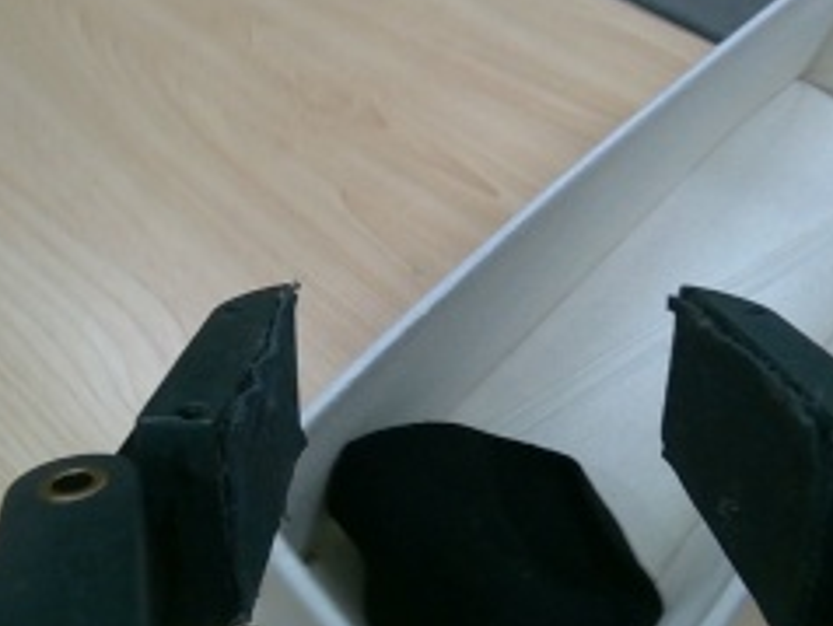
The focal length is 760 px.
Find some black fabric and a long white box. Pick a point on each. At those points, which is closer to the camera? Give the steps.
Black fabric: pixel (509, 596), depth ≈ 22.6 cm
Long white box: pixel (799, 187), depth ≈ 38.1 cm
Depths: 22.6 < 38.1
Closer: black fabric
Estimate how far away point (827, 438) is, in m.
0.069
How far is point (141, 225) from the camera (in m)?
0.344
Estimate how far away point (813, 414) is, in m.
0.071
